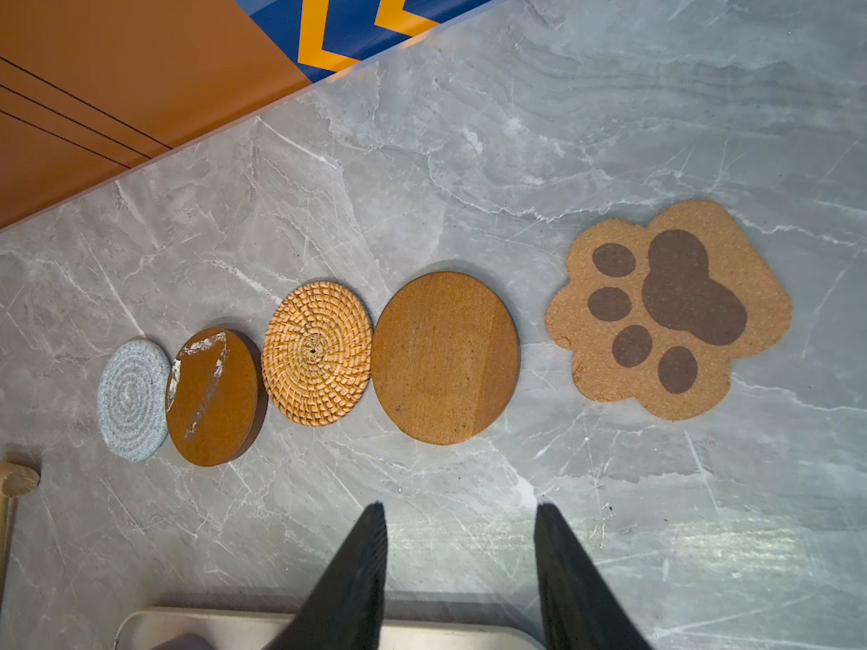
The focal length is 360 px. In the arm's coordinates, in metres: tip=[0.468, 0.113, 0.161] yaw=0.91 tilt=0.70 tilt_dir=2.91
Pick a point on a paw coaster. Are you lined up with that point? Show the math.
Paw coaster: pixel (672, 301)
Going straight down, the gripper lands at: (546, 441)
Gap right in the image ≈ 0.075 m
Gap up in the image ≈ 0.079 m
Image right, in the arm's axes = (cos(yaw), sin(yaw)) = (cos(0.91), sin(0.91)) = (0.614, 0.790)
Image up, in the arm's axes = (-sin(yaw), cos(yaw)) = (-0.790, 0.614)
Move = gap right × image right + gap up × image up = 0.075 × (0.614, 0.790) + 0.079 × (-0.790, 0.614) = (-0.016, 0.108) m
New position = tip + move = (0.468, 0.113) + (-0.016, 0.108) = (0.452, 0.221) m
Distance to move = √((-0.016)² + 0.108²) = 0.109 m
Lined up (within 0.02 m)? 0.109 ≥ 0.02, so no
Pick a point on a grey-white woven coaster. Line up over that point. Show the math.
Grey-white woven coaster: pixel (130, 398)
Going straight down, the gripper lands at: (546, 441)
Gap right in the image ≈ -0.395 m
Gap up in the image ≈ 0.017 m
Image right, in the arm's axes = (cos(yaw), sin(yaw)) = (cos(0.91), sin(0.91)) = (0.614, 0.790)
Image up, in the arm's axes = (-sin(yaw), cos(yaw)) = (-0.790, 0.614)
Move = gap right × image right + gap up × image up = -0.395 × (0.614, 0.790) + 0.017 × (-0.790, 0.614) = (-0.256, -0.302) m
New position = tip + move = (0.468, 0.113) + (-0.256, -0.302) = (0.212, -0.189) m
Distance to move = √((-0.256)² + (-0.302)²) = 0.396 m
Already lined up (within 0.02 m)? 0.396 ≥ 0.02, so no
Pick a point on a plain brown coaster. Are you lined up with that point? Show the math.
Plain brown coaster: pixel (444, 350)
Going straight down, the gripper lands at: (546, 441)
Gap right in the image ≈ -0.065 m
Gap up in the image ≈ 0.054 m
Image right, in the arm's axes = (cos(yaw), sin(yaw)) = (cos(0.91), sin(0.91)) = (0.614, 0.790)
Image up, in the arm's axes = (-sin(yaw), cos(yaw)) = (-0.790, 0.614)
Move = gap right × image right + gap up × image up = -0.065 × (0.614, 0.790) + 0.054 × (-0.790, 0.614) = (-0.083, -0.018) m
New position = tip + move = (0.468, 0.113) + (-0.083, -0.018) = (0.385, 0.095) m
Distance to move = √((-0.083)² + (-0.018)²) = 0.085 m
Lined up (within 0.02 m)? 0.085 ≥ 0.02, so no
